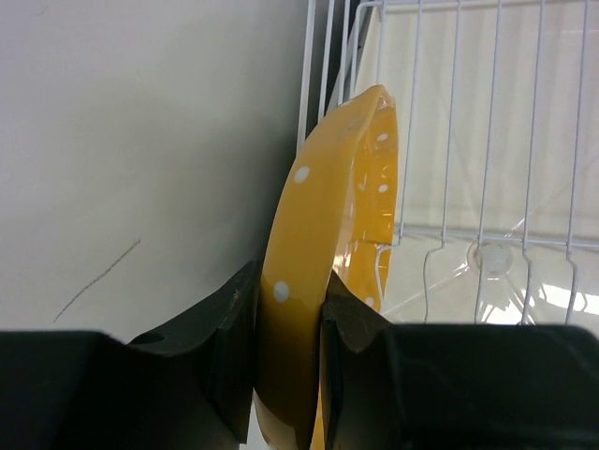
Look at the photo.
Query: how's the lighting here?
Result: Dim on the left, bright reflections lower right
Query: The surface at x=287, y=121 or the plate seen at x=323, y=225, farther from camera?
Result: Of the surface at x=287, y=121 and the plate seen at x=323, y=225, the camera is farther from the surface at x=287, y=121.
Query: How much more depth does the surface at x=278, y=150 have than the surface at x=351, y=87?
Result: The depth offset of the surface at x=278, y=150 relative to the surface at x=351, y=87 is 3.3 in.
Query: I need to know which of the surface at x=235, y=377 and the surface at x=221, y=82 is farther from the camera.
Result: When the surface at x=235, y=377 and the surface at x=221, y=82 are compared by camera distance, the farther is the surface at x=221, y=82.
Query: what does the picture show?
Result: A wrist-camera view of dark gripper fingers at a curved, polka-dotted piece of dishware standing on edge, with a pale wall on one side and wire racking on the other.
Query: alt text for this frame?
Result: A black gripper around a yellow dish with white dots, beside a white wire rack.
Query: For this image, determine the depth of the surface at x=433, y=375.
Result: In camera coordinates, the surface at x=433, y=375 has a depth of 1.2 in.
